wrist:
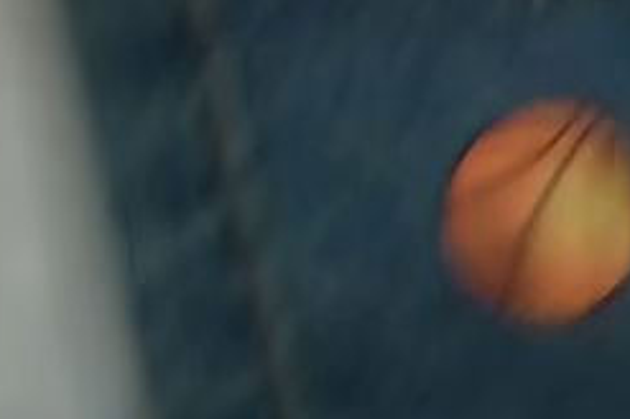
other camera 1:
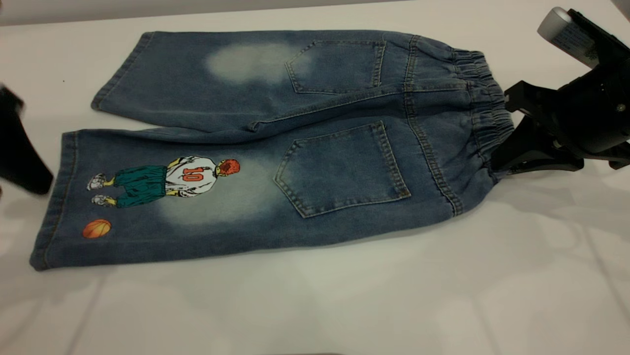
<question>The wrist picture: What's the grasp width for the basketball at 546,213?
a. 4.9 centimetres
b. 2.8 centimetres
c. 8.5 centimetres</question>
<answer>b</answer>
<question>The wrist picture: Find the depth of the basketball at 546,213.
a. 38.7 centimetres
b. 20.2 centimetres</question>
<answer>b</answer>
